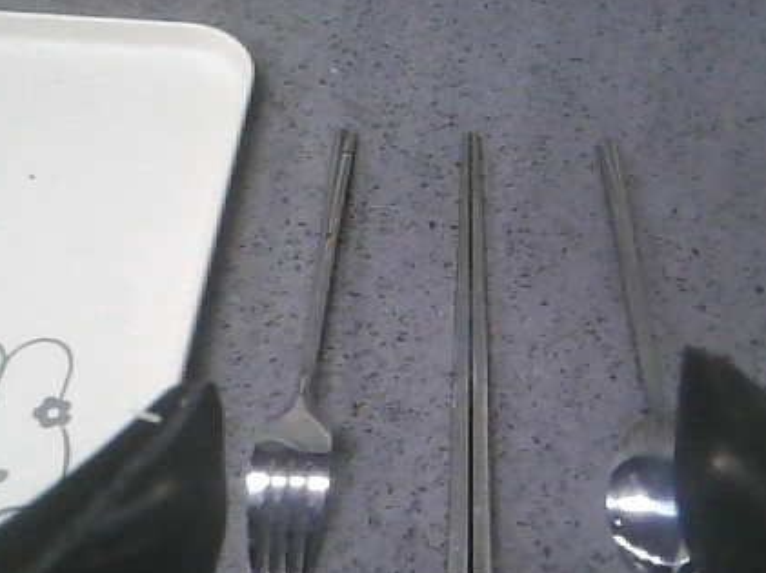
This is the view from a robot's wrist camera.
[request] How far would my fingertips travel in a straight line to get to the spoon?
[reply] Around 18.8 centimeters.
